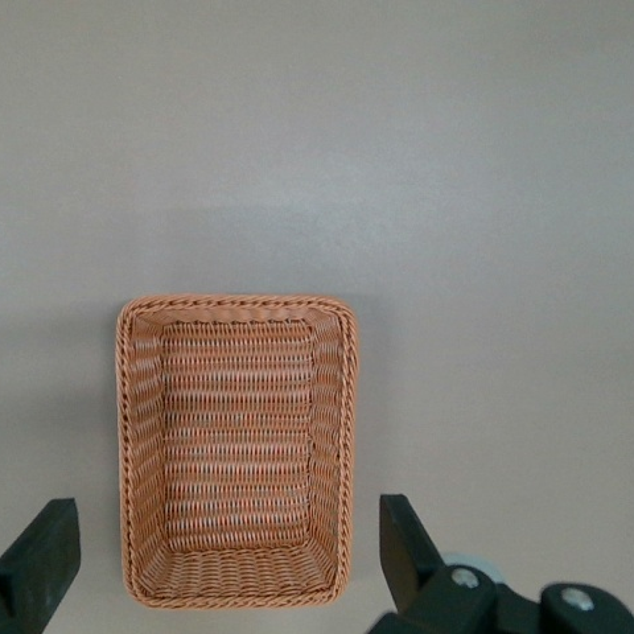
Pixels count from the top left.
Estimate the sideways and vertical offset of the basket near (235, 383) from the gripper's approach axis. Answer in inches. Left 0.6in, down 2.3in
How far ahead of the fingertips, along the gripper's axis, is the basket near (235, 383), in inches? Approximately 15.8in
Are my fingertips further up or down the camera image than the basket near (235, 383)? Down
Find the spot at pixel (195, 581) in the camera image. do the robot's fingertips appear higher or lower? Higher
